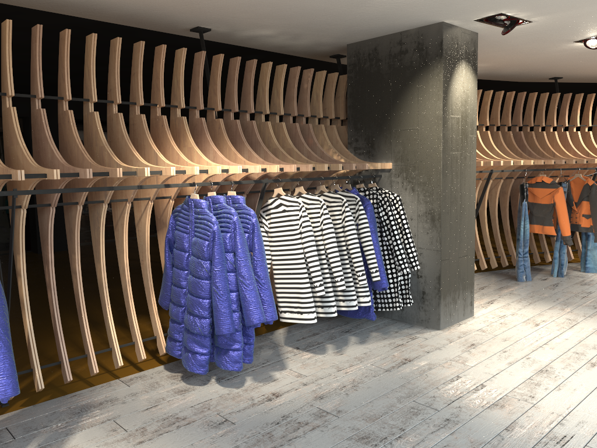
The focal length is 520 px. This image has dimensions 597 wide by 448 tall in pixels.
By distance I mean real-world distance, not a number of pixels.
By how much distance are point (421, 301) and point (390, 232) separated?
0.81 metres

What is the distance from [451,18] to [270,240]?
8.03ft

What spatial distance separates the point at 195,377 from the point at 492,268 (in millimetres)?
4824

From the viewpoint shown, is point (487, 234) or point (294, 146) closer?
point (294, 146)

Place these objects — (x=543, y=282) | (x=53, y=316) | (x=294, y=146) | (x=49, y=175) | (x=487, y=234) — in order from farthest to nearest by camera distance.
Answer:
(x=487, y=234)
(x=543, y=282)
(x=294, y=146)
(x=53, y=316)
(x=49, y=175)

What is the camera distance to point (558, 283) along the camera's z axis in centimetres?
654

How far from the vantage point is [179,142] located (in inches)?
170

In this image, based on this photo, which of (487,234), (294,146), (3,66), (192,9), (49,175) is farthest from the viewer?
(487,234)

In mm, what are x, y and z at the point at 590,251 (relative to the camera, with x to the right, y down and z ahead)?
(4006, 494, 7097)

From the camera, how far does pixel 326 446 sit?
2860 millimetres

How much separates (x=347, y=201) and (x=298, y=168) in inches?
21.3

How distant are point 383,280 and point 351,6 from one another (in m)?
2.29

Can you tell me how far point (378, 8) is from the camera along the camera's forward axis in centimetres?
411

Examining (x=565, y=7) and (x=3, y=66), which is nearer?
(x=3, y=66)

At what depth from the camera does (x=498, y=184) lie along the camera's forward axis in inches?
285

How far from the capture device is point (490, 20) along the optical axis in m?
4.45

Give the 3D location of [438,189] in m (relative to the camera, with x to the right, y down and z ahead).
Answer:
(1.27, -0.23, 4.69)

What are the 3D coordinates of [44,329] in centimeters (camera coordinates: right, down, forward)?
(-249, 113, 507)

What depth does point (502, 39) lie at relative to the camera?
5.26 metres

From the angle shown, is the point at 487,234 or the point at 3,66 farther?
the point at 487,234

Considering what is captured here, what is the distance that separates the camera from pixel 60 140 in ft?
12.4

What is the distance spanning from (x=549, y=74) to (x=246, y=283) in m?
6.14

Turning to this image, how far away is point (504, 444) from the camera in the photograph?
285cm
